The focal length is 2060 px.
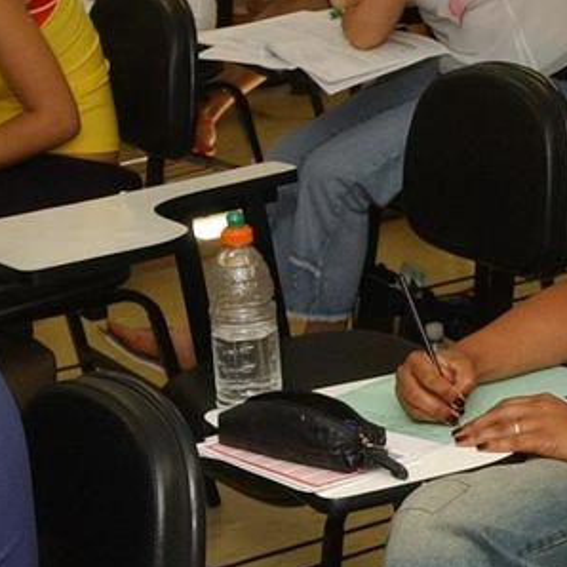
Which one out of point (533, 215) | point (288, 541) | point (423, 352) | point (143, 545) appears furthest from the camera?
point (288, 541)

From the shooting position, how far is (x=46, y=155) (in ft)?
12.7

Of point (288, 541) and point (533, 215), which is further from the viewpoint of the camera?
point (288, 541)

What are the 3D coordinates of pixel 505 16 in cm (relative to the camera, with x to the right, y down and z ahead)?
(41, -50, 387)

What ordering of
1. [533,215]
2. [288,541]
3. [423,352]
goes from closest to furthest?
[423,352] → [533,215] → [288,541]

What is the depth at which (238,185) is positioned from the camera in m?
3.26

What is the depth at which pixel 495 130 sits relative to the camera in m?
2.99

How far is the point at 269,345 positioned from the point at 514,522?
38.0 inches

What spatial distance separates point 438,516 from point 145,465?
384 millimetres

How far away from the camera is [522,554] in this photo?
6.86ft

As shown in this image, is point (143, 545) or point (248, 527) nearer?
point (143, 545)

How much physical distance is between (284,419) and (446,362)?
25 cm

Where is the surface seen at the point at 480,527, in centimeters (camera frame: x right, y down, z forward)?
(20, 25, 207)

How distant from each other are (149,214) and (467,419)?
3.32 feet

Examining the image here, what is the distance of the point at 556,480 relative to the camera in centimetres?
221

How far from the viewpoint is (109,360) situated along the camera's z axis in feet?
13.6

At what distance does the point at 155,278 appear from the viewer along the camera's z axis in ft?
16.1

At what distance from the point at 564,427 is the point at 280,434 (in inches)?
12.1

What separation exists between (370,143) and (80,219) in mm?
751

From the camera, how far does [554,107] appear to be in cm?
291

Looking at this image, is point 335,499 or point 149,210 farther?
point 149,210

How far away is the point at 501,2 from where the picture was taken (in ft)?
12.7

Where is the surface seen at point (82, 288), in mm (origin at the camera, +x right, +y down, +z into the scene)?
(-346, 8, 3531)
